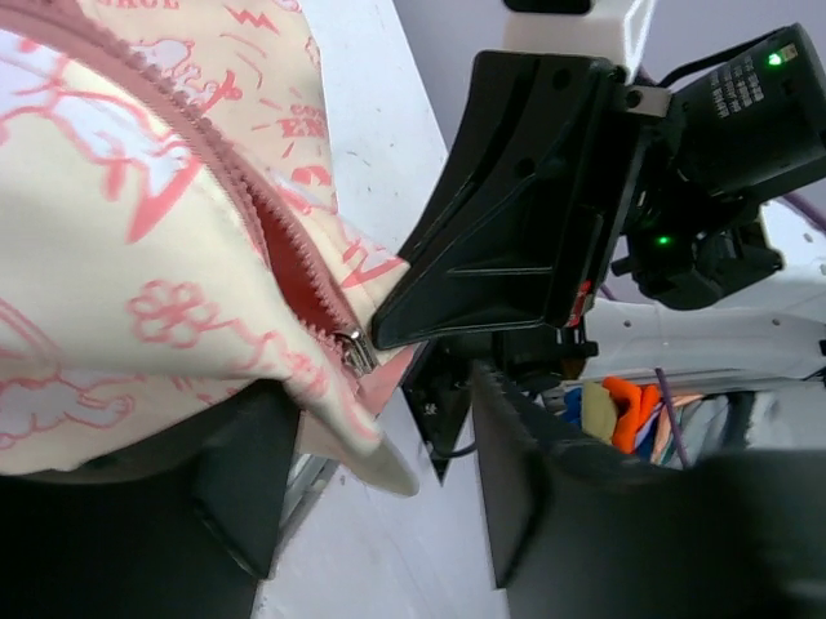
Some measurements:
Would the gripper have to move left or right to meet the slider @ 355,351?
left
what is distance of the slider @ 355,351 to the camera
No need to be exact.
roughly 17 cm
